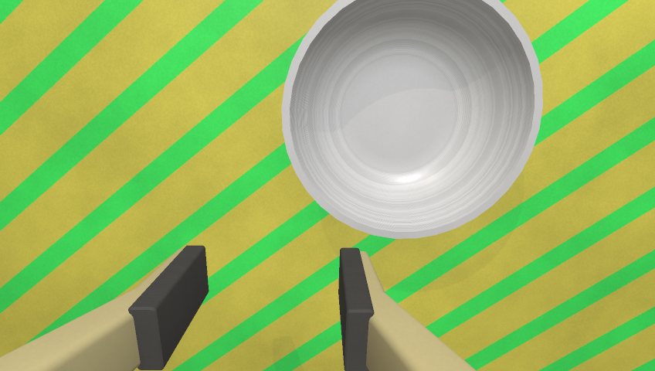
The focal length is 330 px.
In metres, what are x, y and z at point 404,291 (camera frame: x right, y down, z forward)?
(0.040, 0.055, 0.170)

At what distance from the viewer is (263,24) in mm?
139

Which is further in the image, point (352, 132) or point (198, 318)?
point (198, 318)

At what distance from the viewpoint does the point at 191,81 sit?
5.71 inches

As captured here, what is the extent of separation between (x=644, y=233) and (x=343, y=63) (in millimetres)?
169

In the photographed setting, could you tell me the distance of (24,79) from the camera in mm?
146

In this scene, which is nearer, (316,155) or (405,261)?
(316,155)

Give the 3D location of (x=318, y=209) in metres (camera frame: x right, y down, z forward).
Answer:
(-0.004, 0.012, 0.159)

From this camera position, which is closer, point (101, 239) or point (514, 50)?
point (514, 50)

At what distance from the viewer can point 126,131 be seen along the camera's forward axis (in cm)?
15.1

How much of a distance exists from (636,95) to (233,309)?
0.711ft

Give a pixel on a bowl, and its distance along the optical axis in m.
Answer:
[412, 112], 0.144 m

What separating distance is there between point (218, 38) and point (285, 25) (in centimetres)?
2.9

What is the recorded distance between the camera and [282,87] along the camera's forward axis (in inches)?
5.73

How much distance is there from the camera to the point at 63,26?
0.459 feet

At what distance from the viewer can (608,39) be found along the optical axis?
140 millimetres

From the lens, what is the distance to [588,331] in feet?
0.575

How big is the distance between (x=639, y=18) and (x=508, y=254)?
116 mm
